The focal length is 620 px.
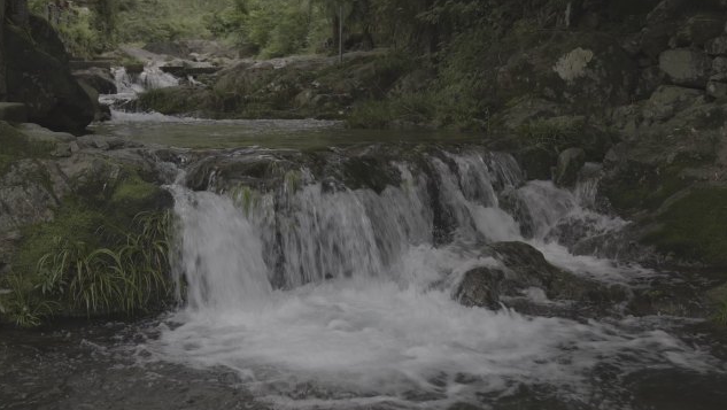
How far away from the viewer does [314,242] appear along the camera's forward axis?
7.60m

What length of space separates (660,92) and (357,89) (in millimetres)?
9012

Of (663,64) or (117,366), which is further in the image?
(663,64)

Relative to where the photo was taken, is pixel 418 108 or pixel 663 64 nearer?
pixel 663 64

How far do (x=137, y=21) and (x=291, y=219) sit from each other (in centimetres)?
3678

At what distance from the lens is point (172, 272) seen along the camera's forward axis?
6.63 metres

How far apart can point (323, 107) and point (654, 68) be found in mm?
8980

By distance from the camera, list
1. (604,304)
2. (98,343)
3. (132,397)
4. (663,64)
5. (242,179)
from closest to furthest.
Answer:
1. (132,397)
2. (98,343)
3. (604,304)
4. (242,179)
5. (663,64)

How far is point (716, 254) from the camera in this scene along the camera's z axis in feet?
24.9

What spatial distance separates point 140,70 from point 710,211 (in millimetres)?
22095

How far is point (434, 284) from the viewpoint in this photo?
7.25 m

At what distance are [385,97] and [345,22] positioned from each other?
7.33 m

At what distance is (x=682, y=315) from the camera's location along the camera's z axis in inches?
245

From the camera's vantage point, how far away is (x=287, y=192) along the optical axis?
303 inches

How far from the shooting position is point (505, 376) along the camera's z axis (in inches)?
195

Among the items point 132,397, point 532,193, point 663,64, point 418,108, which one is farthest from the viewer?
point 418,108

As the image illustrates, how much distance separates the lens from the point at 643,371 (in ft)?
16.4

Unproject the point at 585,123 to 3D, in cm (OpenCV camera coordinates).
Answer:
(411, -151, 1148)

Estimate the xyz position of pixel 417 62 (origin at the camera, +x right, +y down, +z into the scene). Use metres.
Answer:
(1.67, -4.40, 19.13)

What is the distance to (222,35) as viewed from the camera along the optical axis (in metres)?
44.2

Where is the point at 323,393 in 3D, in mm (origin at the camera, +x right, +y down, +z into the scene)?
(-297, 1394, 4618)

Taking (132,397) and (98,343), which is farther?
(98,343)

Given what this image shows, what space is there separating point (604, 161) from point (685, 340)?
5.15 metres
